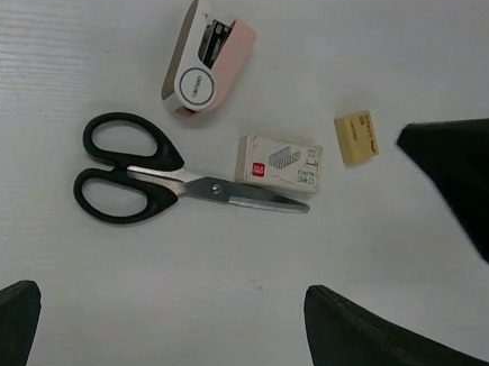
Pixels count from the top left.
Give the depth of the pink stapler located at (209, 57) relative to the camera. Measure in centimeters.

25.4 centimeters.

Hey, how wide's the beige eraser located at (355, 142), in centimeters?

2.5 centimeters.

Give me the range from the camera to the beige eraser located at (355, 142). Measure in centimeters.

29.7 centimeters.

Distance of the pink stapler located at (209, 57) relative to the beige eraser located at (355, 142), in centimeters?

11.7 centimeters.

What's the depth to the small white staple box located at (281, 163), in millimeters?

277 millimeters.

